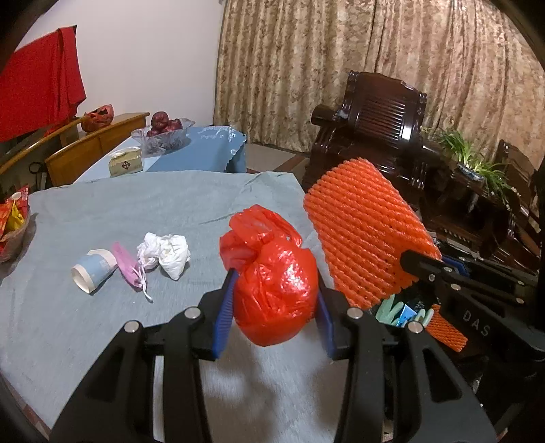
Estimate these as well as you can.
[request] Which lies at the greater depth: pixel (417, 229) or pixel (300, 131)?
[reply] pixel (300, 131)
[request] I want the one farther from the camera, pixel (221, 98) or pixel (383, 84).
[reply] pixel (221, 98)
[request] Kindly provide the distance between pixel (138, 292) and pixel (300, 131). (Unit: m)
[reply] 2.15
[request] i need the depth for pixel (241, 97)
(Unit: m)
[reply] 2.06
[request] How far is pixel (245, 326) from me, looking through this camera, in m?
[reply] 0.09
